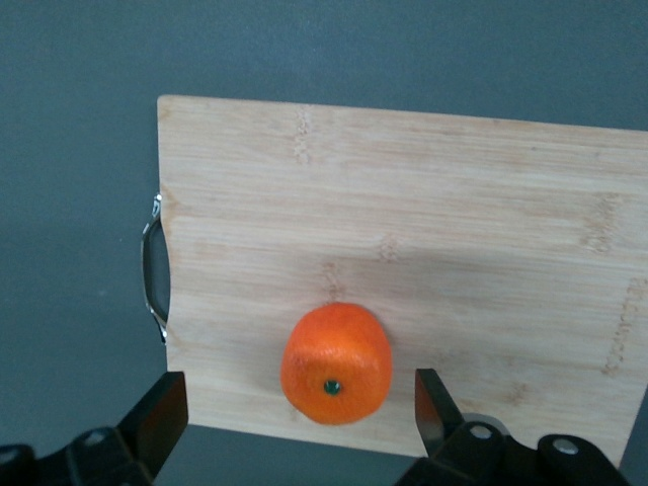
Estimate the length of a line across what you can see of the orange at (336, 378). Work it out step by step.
Actual span: about 7.3 cm
Edges: (336, 303), (336, 424)
Apparent span = 424 - 303 = 121 px
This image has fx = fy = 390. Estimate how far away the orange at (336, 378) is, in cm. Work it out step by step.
Distance from the camera = focal length * actual span / apparent span = 390 * 7.3 / 121 = 23.5 cm
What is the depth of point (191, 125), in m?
0.242
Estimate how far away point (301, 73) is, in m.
0.239
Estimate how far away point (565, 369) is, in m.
0.258
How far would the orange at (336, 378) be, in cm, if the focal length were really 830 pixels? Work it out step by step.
Distance from the camera = focal length * actual span / apparent span = 830 * 7.3 / 121 = 50.1 cm
